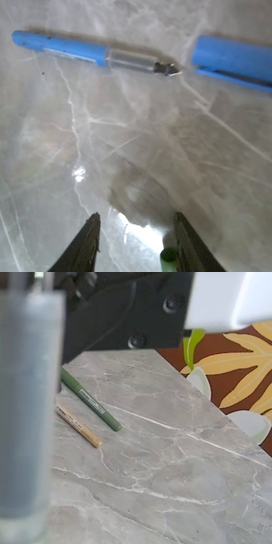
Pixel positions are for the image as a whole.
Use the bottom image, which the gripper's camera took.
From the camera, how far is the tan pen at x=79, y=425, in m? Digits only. 0.462
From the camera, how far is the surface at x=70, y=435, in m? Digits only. 0.448
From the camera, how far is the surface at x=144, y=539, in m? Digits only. 0.412
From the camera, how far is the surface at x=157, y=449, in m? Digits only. 0.534
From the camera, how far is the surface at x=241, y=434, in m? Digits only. 0.691
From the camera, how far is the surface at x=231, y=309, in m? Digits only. 0.151
